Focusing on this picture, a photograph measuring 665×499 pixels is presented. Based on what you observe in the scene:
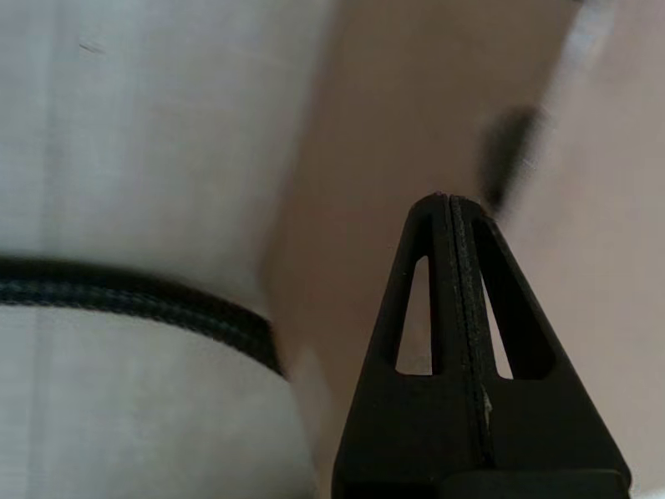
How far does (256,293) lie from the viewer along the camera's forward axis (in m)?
0.31

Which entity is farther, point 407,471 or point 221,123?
point 221,123

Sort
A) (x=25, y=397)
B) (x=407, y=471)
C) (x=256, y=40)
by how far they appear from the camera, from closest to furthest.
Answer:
(x=407, y=471) < (x=256, y=40) < (x=25, y=397)

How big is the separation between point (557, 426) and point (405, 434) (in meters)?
0.02

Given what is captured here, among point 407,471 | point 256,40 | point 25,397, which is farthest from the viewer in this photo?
point 25,397

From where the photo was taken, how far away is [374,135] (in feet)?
0.63

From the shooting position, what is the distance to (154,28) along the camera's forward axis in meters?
0.22

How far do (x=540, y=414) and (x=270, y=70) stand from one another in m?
0.20

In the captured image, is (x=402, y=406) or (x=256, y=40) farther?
(x=256, y=40)

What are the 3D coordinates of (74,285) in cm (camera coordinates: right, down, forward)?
(-11.4, 1.6, 25.9)

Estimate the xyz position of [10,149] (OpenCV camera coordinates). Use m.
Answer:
(-0.127, -0.040, 0.231)

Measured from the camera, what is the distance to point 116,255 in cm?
27.3

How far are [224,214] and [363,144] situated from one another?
104 millimetres

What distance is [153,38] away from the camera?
220mm

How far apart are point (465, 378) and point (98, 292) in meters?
0.22

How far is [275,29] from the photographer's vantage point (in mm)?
231

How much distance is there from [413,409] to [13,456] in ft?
1.12

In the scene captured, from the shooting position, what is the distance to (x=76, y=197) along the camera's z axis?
0.25 meters

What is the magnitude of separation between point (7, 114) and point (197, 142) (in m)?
0.07

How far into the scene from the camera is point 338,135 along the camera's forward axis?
221 mm

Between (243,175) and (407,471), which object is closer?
(407,471)

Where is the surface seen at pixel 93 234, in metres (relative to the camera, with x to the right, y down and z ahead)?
(-0.108, -0.007, 0.263)

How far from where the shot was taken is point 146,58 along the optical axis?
0.736 ft
